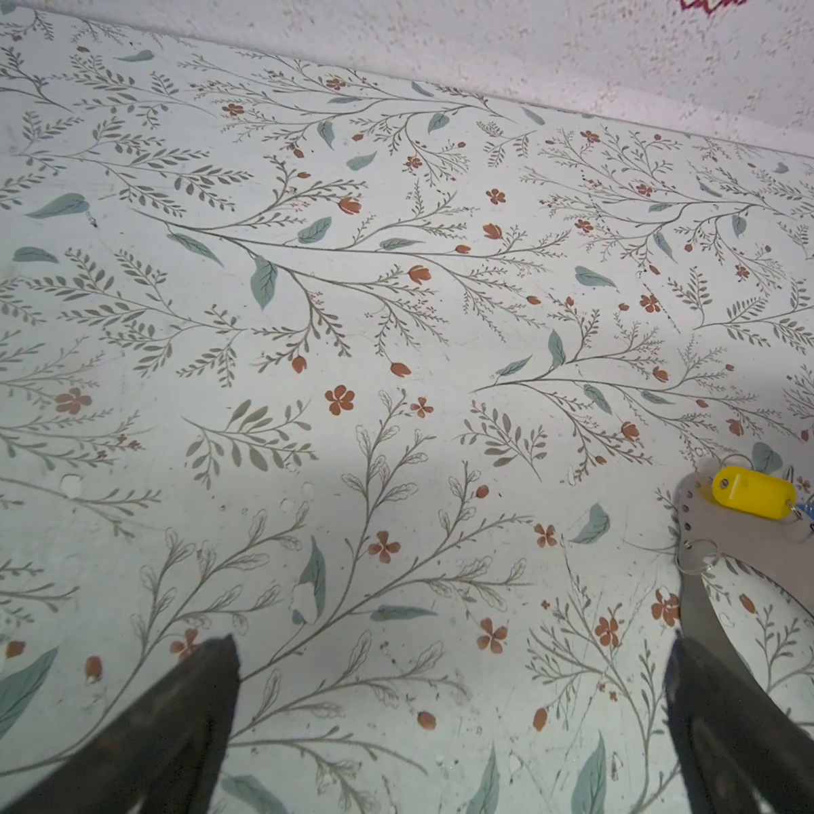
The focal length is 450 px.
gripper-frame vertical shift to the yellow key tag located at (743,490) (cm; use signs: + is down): 6.6
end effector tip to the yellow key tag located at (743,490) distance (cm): 22.7
